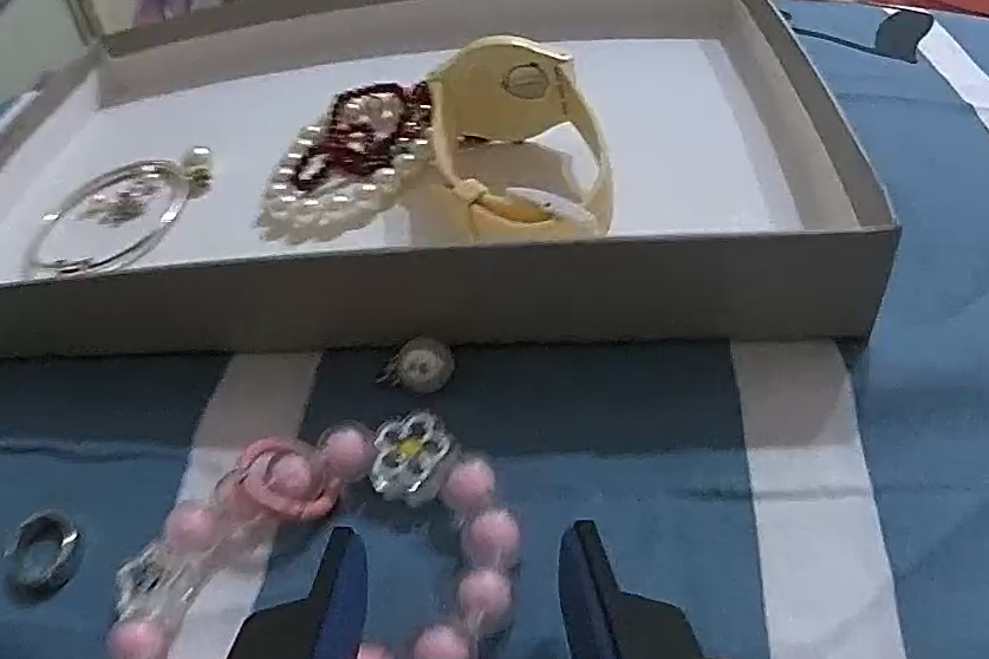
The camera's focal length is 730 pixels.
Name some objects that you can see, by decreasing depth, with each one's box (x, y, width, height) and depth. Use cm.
- silver bangle: [25, 146, 188, 130], 26.6 cm
- beige wristwatch: [427, 35, 186, 205], 22.0 cm
- pink ring: [236, 437, 102, 85], 16.1 cm

